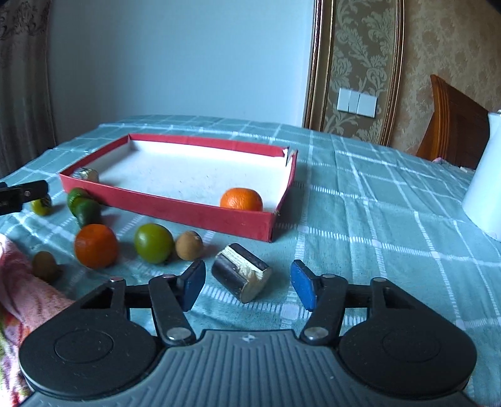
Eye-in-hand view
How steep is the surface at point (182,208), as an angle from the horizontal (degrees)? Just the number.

83

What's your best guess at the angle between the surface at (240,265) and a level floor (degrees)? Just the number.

17

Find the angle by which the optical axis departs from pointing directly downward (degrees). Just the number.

58

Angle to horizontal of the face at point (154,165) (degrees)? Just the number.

2

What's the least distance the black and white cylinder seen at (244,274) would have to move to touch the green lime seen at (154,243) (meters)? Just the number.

0.04

